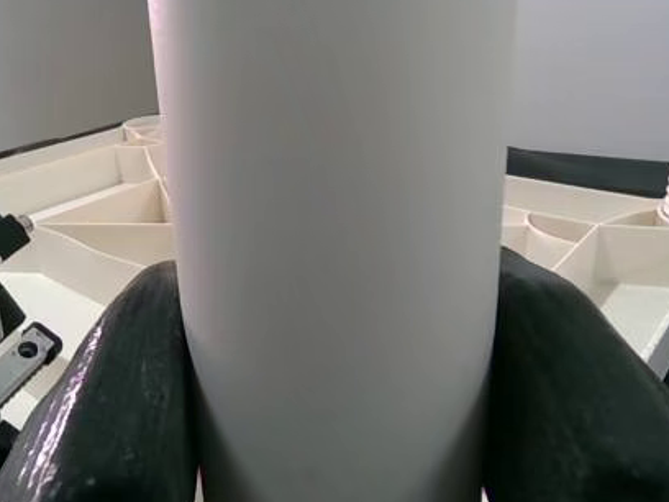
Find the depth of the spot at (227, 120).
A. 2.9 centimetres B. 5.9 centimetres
B
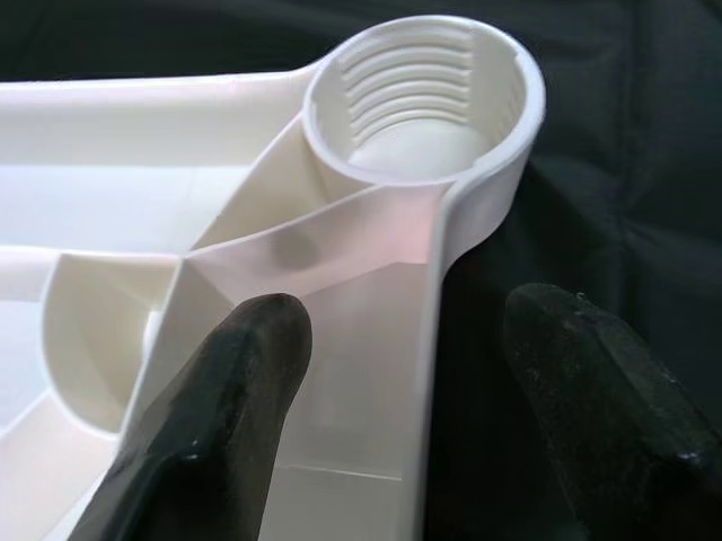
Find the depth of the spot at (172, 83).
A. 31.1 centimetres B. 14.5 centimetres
B
